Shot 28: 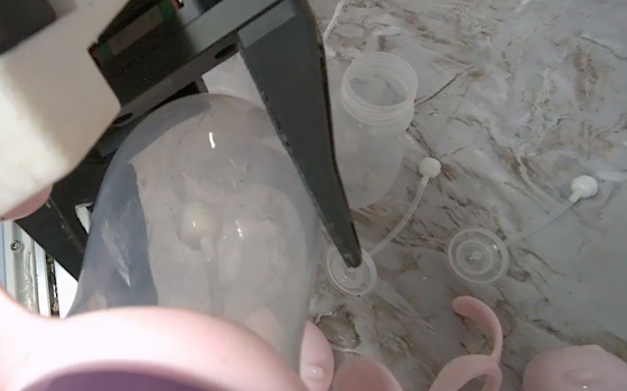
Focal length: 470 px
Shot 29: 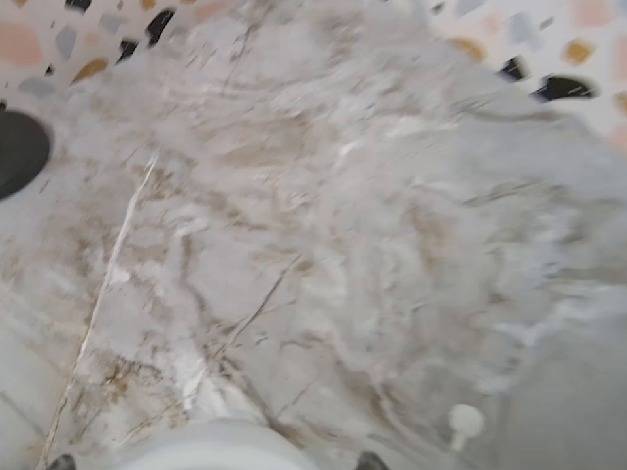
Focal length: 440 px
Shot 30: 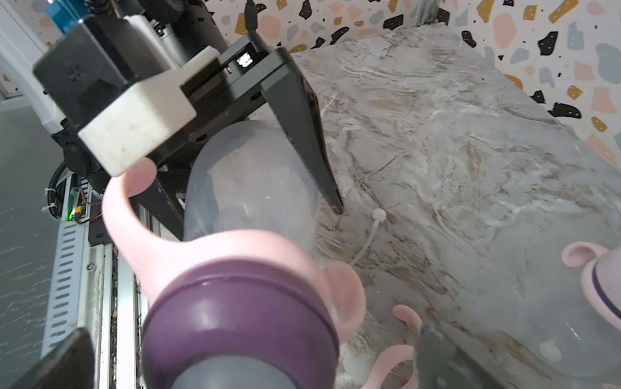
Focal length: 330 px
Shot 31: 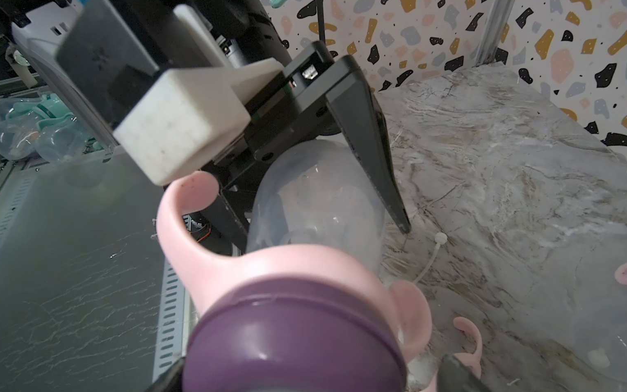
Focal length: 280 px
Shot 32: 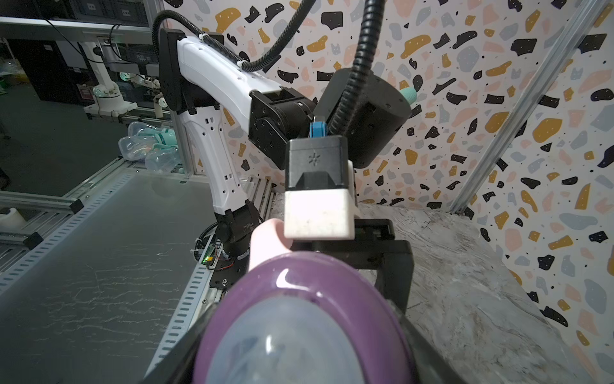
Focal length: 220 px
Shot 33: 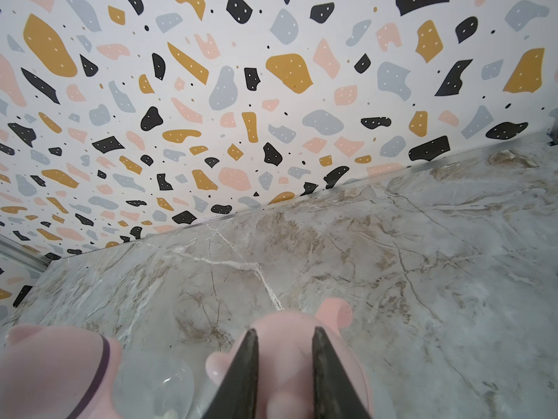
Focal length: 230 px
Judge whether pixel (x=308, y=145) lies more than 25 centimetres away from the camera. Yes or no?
Yes.

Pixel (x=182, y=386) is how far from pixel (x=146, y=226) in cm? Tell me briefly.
About 38.3 centimetres, straight-line.

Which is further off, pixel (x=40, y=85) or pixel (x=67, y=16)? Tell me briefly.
Pixel (x=40, y=85).

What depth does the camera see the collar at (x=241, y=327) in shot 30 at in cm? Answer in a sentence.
I'd estimate 8.7 centimetres.

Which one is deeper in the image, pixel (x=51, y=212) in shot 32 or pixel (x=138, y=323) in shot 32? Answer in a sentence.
Pixel (x=51, y=212) in shot 32 is farther.

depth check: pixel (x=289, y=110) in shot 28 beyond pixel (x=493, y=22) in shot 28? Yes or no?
No.

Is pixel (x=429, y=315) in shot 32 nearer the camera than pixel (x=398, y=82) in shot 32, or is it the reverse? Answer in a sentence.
Pixel (x=429, y=315) in shot 32 is nearer.

